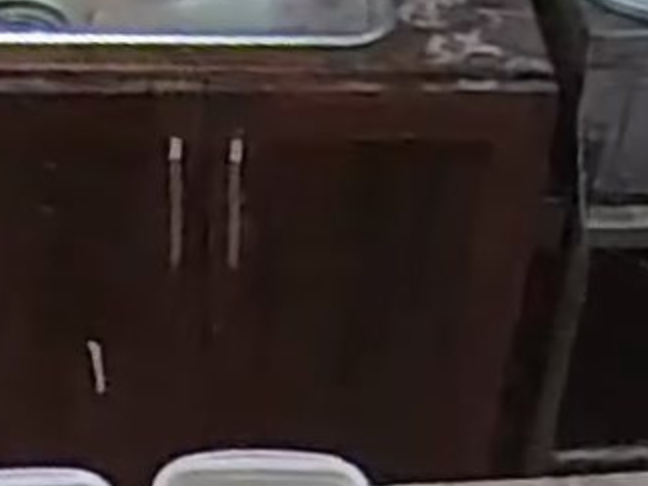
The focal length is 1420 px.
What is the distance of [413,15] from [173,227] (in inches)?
12.14

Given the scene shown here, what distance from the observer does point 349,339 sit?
142.2cm

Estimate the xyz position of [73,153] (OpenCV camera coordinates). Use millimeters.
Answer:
(-240, -86, 1349)

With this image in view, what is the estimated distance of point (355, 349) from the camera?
1.426 metres

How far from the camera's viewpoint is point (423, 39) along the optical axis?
1327mm

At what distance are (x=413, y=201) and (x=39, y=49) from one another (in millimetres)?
377

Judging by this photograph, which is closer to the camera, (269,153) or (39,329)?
(269,153)

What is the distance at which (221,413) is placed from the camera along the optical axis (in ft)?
4.839

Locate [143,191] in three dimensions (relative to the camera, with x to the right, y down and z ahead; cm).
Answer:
(-17.3, -5.0, 135.2)

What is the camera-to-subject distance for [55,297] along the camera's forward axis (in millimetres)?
1463

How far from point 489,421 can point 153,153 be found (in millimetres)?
455

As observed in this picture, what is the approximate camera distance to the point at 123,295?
1439mm

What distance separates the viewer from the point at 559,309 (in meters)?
1.553

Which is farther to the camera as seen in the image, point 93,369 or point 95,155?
point 93,369

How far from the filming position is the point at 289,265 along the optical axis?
4.548 ft

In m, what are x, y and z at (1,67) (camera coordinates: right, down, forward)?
(-0.301, -0.164, 1.309)

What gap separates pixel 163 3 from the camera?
1.743 m

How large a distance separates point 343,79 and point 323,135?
0.181 feet

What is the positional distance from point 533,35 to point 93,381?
58.5 cm

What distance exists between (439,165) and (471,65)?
98 millimetres
